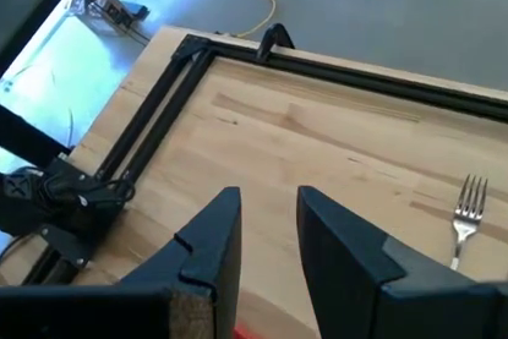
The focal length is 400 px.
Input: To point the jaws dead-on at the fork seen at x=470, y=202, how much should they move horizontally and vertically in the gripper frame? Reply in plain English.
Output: The sideways and vertical offset from the gripper's axis to the fork seen at x=470, y=202 is 25.8 centimetres to the right and 17.4 centimetres down.
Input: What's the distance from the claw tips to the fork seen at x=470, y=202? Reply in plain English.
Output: The distance separating the fork seen at x=470, y=202 from the fingertips is 43.3 centimetres.
